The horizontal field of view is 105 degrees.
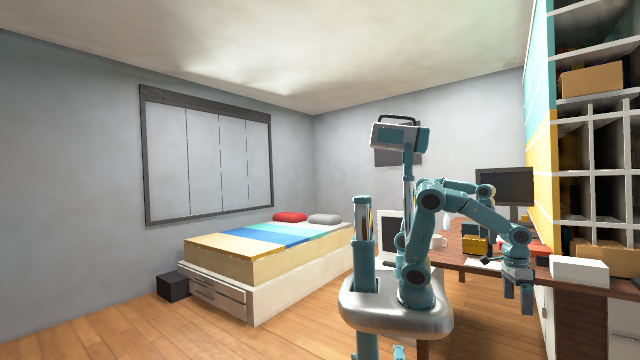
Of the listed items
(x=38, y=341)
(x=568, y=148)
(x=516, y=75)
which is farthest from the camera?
(x=516, y=75)

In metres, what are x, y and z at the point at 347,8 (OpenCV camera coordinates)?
(0.229, -1.425, 2.052)

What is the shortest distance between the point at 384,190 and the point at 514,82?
2.420 metres

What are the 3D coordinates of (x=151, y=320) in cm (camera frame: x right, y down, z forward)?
(-160.5, 133.8, 235.2)

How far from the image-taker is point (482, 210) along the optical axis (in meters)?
0.796

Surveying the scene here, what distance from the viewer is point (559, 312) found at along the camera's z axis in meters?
1.291

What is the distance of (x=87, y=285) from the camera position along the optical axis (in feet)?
8.253

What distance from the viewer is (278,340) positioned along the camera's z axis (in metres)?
1.986

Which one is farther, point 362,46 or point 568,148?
point 362,46

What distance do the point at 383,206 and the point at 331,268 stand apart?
1895 millimetres

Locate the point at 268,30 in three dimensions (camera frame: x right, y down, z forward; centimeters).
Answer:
(-48.2, -139.9, 231.1)

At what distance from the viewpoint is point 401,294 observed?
1.014 meters

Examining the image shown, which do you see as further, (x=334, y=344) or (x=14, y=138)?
(x=14, y=138)

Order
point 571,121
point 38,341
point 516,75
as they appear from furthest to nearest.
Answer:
point 516,75 > point 38,341 > point 571,121

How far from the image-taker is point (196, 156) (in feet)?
11.245

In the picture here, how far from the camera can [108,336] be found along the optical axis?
6.984 ft

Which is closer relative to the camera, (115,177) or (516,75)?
(115,177)

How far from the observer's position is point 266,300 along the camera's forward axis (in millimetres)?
2278

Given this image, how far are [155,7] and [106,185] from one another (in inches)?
73.73

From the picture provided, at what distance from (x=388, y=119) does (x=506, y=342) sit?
3.487 meters

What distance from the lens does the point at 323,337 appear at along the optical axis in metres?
2.001

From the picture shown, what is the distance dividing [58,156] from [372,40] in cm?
329.7

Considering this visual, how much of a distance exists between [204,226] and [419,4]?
3.545 m
